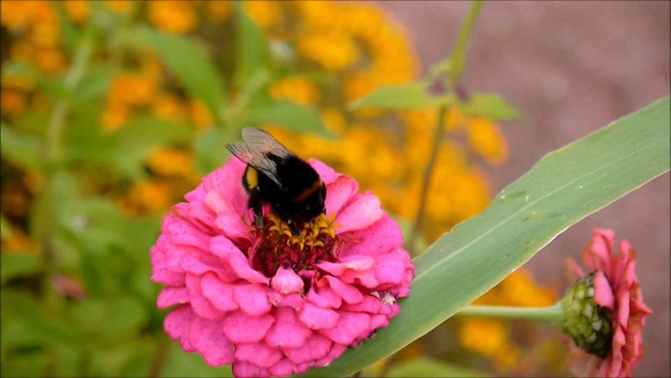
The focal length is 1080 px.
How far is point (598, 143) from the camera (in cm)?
21.6
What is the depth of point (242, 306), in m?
0.18
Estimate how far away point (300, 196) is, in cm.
19.6
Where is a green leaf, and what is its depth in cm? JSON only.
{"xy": [402, 97], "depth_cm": 27.3}
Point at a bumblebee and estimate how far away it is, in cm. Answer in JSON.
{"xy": [278, 179], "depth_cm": 19.6}
